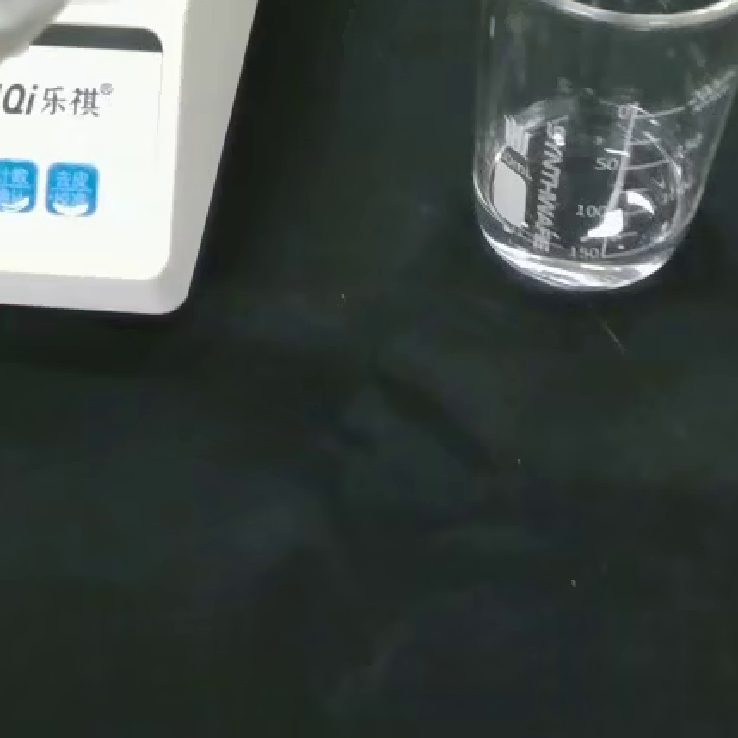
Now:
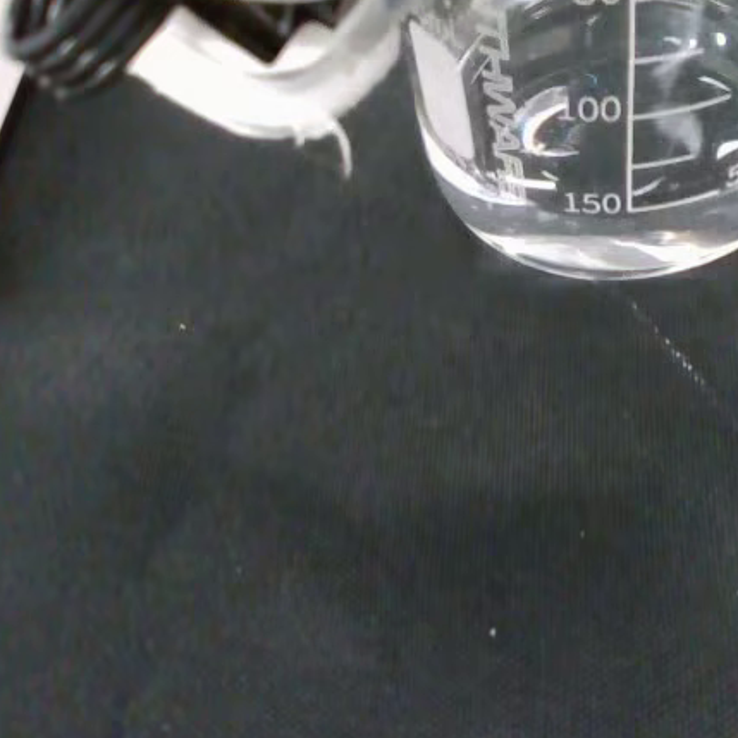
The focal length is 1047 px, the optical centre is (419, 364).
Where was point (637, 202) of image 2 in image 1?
[600, 252]
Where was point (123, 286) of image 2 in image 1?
[303, 272]
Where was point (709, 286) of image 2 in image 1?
[630, 296]
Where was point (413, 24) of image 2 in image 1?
[502, 159]
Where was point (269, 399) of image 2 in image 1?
[396, 342]
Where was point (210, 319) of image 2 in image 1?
[358, 295]
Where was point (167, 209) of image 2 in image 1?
[324, 227]
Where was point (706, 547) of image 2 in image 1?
[624, 426]
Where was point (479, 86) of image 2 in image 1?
[531, 192]
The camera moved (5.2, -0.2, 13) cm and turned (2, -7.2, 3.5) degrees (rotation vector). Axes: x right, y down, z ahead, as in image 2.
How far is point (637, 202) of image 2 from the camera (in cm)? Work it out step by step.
Same point in image 1: (600, 252)
Lens distortion: small
Corrected for the turn = (600, 252) rotated by (-2, 7.2, -3.5) degrees = (732, 271)
Shift in x = 732 - 637 = 95 px
Pixels from centre = 732 - 419 = 313 px
Depth = (focal length * move right - pixels from centre * move ahead) / shift = (1047 * 5.2 - 313 * 13) / 95 = (5444.4 - 4069) / 95 = 1375.4 / 95 = 14.5 cm
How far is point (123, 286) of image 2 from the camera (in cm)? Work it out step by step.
Same point in image 1: (303, 272)
Lens distortion: small
Corrected for the turn = (303, 272) rotated by (-2, 7.2, -3.5) degrees = (431, 312)
Shift in x = 431 - 123 = 308 px
Pixels from centre = 431 - 419 = 12 px
Depth = (focal length * move right - pixels from centre * move ahead) / shift = (1047 * 5.2 - 12 * 13) / 308 = (5444.4 - 156) / 308 = 5288.4 / 308 = 17.2 cm
